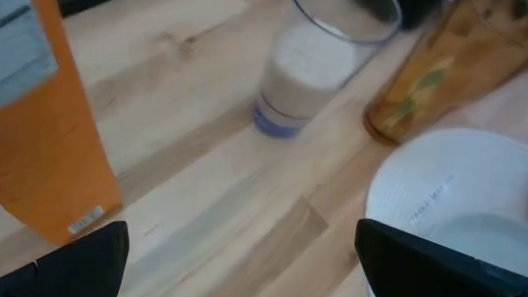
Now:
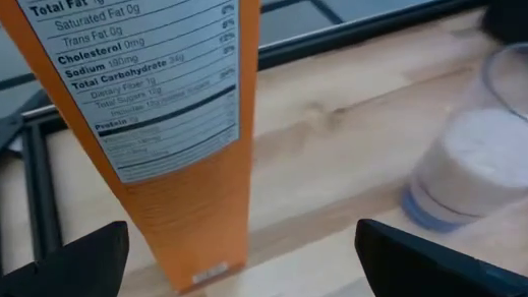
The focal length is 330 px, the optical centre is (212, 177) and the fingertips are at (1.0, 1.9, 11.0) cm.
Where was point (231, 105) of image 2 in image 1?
[33, 29]
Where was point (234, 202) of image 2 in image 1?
[82, 141]
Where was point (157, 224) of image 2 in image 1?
out of view
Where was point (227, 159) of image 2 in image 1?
[54, 92]
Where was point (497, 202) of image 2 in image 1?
[320, 103]
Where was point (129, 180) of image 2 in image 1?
out of view
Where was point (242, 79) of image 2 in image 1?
out of view
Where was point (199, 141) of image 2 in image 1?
[9, 75]
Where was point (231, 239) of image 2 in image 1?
[95, 182]
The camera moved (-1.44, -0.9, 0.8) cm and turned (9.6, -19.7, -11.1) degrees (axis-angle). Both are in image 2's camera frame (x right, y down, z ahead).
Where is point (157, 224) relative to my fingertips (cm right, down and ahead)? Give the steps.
In image 1: out of view, so can't triangulate
Depth by eye ≈ 17.0 cm
Right of the camera = (x - centre x) * depth / focal length = (157 - 212) * 17.0 / 330 = -2.8 cm
Down from the camera = (y - centre y) * depth / focal length = (224 - 177) * 17.0 / 330 = 2.4 cm
From the fingertips = (right, down, depth) - fingertips = (-2.8, 2.4, 17.0) - (1.0, 1.9, 11.0) = (-3.8, 0.5, 6.0) cm
Between the fingers? no
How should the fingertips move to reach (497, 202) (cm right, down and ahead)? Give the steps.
In image 1: (320, 103)
Lens distortion: small, but the shift is too small to rely on once the turn is undone
Depth by eye ≈ 24.5 cm
Right of the camera ≈ 21.5 cm
Down from the camera ≈ 1.9 cm
From the fingertips = (right, down, depth) - fingertips = (21.5, 1.9, 24.5) - (1.0, 1.9, 11.0) = (20.5, 0.0, 13.5) cm
Between the fingers? no
